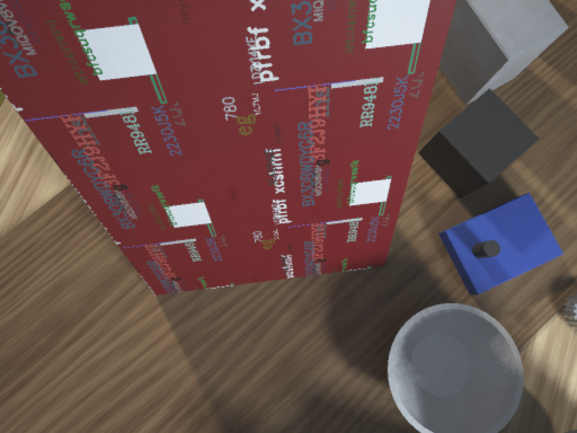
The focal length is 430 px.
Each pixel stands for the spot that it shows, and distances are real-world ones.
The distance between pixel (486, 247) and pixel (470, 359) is 3.0 inches.
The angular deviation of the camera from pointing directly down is 10 degrees.
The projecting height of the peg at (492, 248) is 0.7 inches.
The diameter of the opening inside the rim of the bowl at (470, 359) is 2.9 inches.
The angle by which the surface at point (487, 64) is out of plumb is 0 degrees.
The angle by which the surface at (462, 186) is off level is 90 degrees.
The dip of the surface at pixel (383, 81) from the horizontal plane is 65 degrees.
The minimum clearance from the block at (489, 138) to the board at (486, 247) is 0.6 inches.
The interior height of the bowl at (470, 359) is 1.0 inches.
